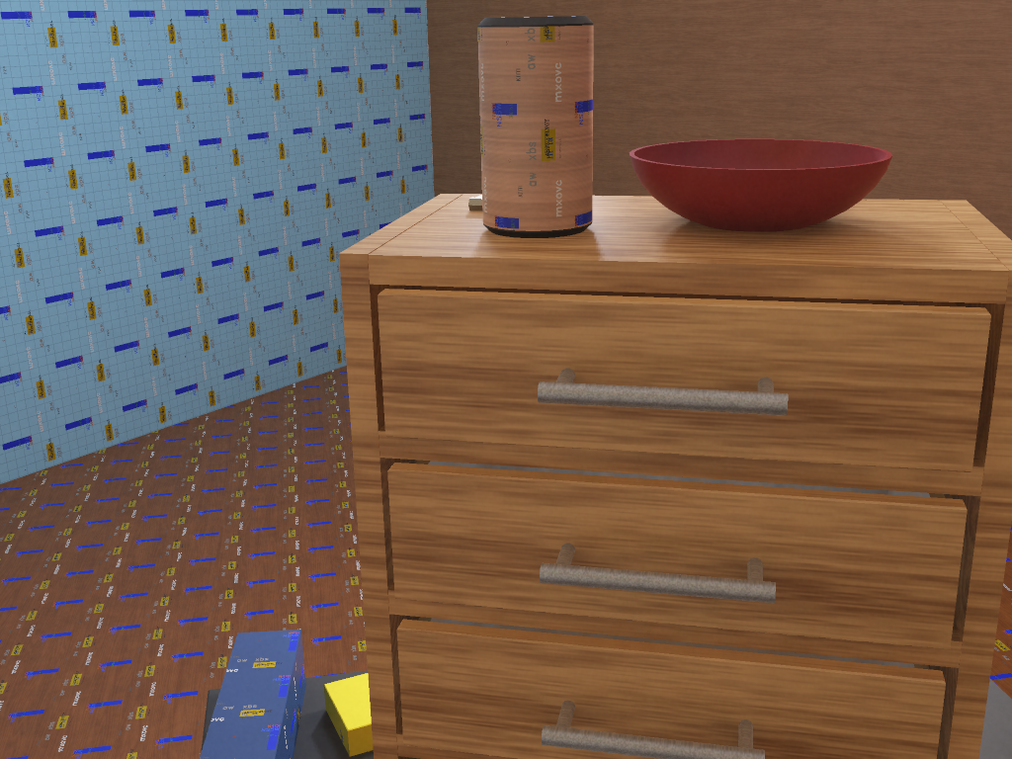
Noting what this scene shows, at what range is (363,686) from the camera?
3.558 feet

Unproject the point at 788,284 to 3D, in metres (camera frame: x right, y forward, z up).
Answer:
(0.144, 0.559, 0.049)

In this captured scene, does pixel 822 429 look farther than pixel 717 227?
No

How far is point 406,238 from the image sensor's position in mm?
643

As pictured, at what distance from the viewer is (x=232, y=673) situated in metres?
1.044

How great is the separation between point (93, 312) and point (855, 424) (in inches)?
159.18

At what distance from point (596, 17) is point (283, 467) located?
92.37 inches

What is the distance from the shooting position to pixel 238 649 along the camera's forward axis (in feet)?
3.556

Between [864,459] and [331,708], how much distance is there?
0.678m

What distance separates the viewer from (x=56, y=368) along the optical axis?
4114 millimetres

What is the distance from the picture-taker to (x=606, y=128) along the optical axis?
4.856 m

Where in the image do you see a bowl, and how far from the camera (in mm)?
[759, 189], 595 mm

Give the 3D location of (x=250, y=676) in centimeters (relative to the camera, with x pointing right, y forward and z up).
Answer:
(-24.2, 103.9, -28.2)

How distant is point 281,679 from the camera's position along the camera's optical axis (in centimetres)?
103.3

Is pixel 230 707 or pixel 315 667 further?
pixel 315 667

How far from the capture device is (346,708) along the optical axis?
105.1cm

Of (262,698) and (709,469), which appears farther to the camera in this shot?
(262,698)

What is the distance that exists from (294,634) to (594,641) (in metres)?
0.548
